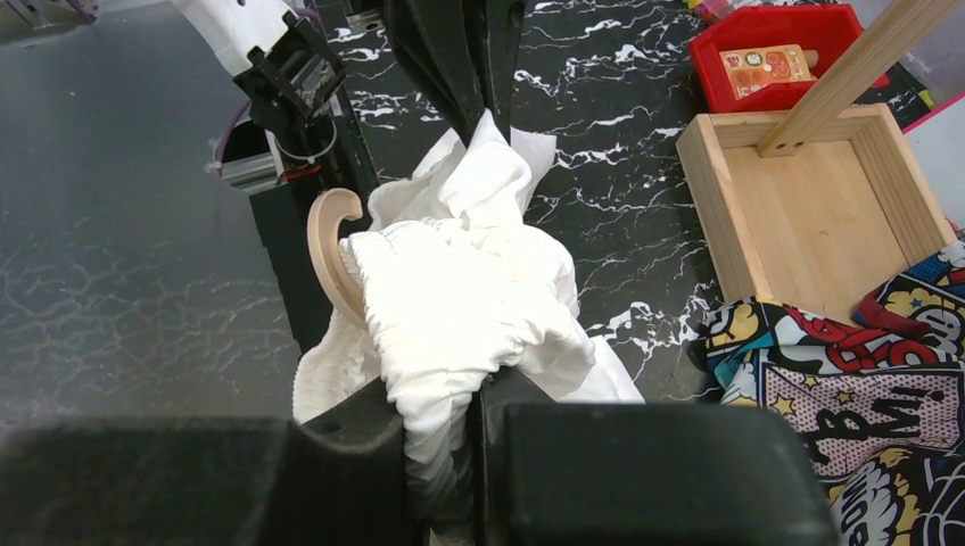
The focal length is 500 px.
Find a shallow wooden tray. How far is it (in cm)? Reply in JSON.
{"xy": [822, 218], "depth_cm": 55.4}
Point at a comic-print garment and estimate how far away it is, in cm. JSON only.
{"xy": [859, 383], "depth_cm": 40.8}
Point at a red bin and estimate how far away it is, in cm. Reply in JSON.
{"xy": [818, 27], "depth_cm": 59.0}
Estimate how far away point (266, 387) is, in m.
0.458
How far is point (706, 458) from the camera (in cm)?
3.2
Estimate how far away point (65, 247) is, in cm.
49.4
